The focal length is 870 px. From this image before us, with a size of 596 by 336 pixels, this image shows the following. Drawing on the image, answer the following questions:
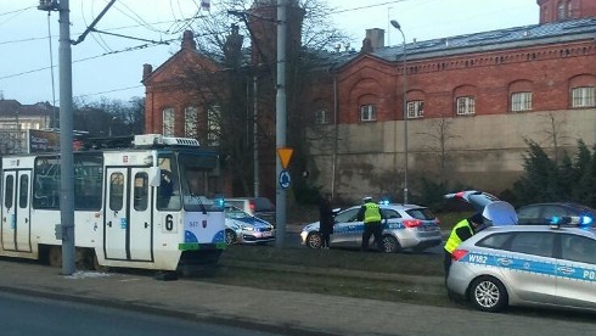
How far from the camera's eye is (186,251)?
18.4m

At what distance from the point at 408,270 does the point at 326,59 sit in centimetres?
3276

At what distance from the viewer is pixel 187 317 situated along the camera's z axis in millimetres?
13723

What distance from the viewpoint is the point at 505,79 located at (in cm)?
4822

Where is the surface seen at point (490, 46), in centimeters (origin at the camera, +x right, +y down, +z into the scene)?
(1055, -662, 4880)

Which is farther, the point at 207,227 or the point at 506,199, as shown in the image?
the point at 506,199

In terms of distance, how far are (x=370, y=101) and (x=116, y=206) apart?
35.3 m

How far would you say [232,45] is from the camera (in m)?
47.7

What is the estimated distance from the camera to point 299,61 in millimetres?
49891

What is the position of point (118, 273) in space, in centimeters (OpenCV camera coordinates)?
(-420, 246, 2004)

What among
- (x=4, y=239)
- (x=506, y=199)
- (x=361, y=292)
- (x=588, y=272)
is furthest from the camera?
(x=506, y=199)

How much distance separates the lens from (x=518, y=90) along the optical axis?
47948 millimetres

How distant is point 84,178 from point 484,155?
3232 cm

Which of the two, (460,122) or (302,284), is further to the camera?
(460,122)

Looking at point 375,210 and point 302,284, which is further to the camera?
point 375,210

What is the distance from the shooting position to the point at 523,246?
13964 millimetres

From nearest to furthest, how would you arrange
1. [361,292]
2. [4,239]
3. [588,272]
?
1. [588,272]
2. [361,292]
3. [4,239]

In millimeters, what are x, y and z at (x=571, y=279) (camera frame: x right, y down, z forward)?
(4090, 1676, 13247)

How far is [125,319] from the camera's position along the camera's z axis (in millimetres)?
13669

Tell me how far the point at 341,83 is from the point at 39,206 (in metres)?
34.3

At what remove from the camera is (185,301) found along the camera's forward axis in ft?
49.1

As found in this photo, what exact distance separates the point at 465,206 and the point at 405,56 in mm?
9598

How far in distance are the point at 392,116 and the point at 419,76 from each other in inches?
111
